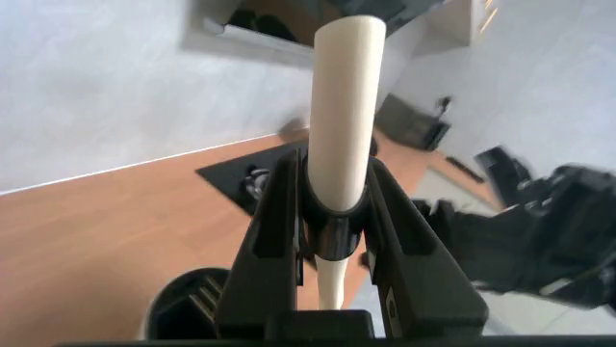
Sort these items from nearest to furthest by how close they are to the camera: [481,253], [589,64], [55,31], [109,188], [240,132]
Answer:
[481,253]
[55,31]
[109,188]
[240,132]
[589,64]

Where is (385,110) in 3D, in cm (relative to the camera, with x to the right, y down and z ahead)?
(42.2, -36.3, 170.4)

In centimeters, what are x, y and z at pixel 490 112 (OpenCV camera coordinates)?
(102.5, -36.4, 174.8)

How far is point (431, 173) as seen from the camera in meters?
1.642

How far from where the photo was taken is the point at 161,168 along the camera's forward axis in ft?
2.418

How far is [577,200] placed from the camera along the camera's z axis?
25.7cm

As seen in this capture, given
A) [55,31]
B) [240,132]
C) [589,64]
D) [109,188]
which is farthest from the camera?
[589,64]

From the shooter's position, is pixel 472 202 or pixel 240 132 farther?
pixel 472 202

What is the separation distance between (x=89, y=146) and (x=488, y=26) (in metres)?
1.851

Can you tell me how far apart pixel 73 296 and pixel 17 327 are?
0.064 metres

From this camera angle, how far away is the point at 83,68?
0.516 meters

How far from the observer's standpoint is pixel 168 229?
2.036ft

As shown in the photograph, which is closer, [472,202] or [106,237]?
[106,237]

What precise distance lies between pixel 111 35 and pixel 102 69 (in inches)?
2.46

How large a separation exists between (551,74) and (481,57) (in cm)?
34.1

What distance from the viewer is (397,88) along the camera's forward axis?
189.9 centimetres

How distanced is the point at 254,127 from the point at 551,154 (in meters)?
1.633

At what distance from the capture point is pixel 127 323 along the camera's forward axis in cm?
44.7

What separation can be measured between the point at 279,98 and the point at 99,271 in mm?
686

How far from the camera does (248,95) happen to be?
87.4 cm

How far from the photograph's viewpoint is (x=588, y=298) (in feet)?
0.891

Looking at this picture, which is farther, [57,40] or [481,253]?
[57,40]

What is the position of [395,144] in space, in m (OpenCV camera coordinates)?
(0.458, -0.174, 1.648)
